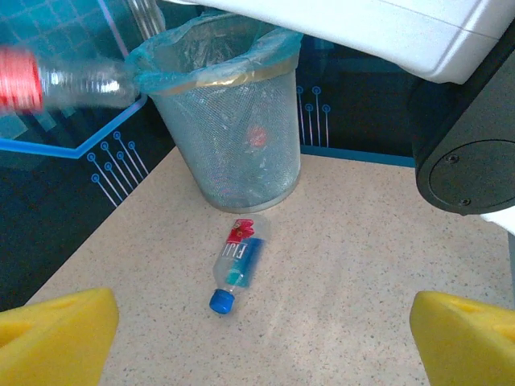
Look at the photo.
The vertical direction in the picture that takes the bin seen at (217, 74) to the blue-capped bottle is down.
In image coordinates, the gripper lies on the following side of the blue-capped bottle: right.
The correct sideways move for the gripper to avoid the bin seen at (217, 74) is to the right.
